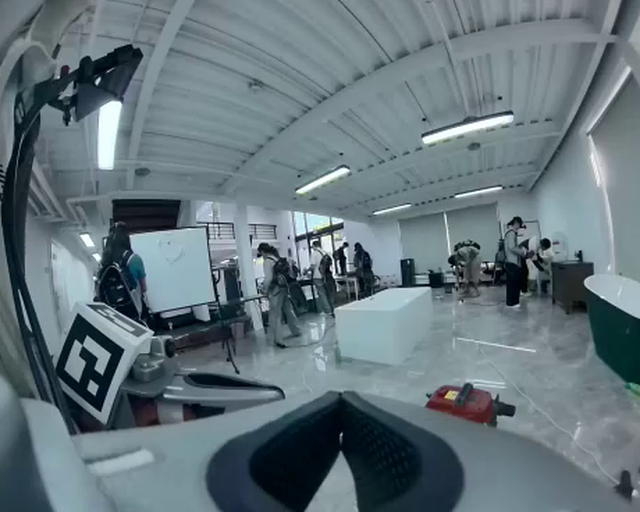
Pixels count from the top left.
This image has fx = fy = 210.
Checking: how far is the point at (479, 166) from my camera right now in meters? Tell me briefly. Answer: Around 3.89 m.
How far away from the viewer does the people at pixel (273, 287) sit in meters? Tell me briefly. Answer: The depth is 3.08 m.
Let me know the depth of the point at (402, 135). [meters] Tell me briefly. Answer: Maybe 2.95 m.
